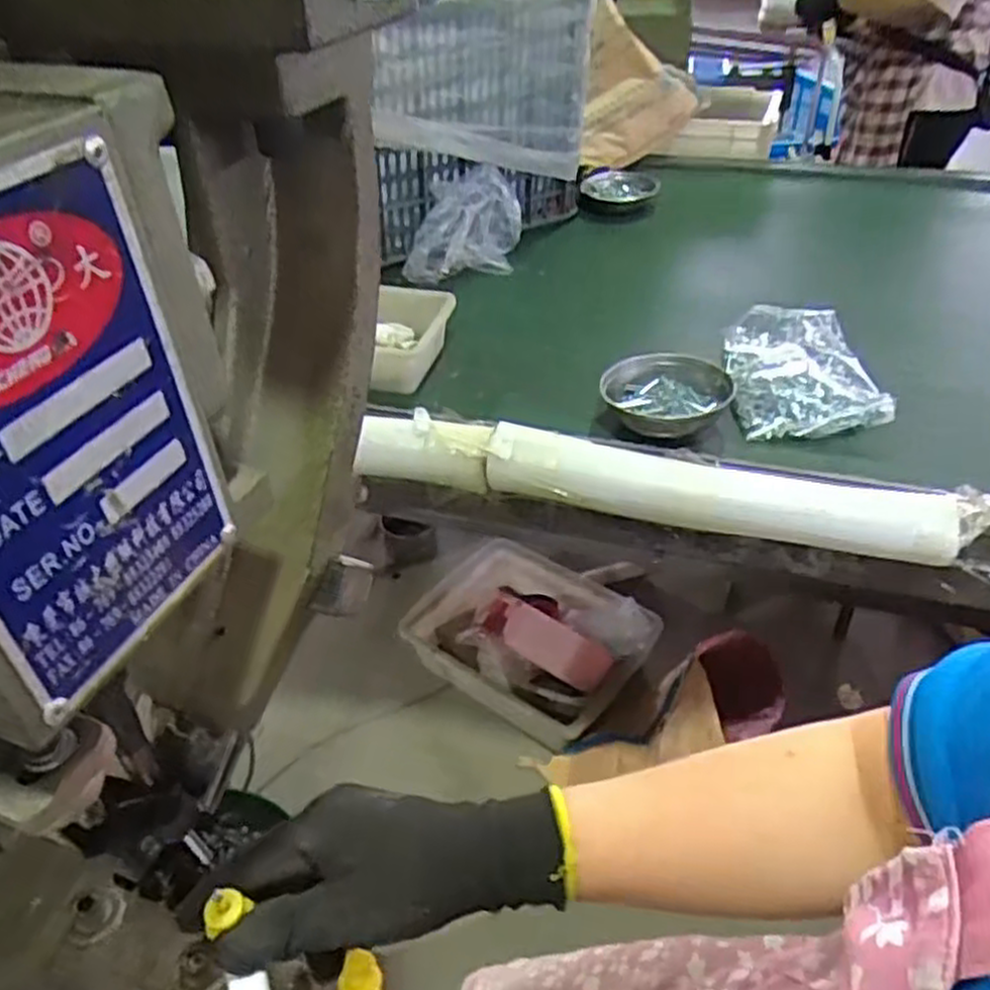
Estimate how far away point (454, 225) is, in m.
1.212
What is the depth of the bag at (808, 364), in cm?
102.1
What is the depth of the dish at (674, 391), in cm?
96.1
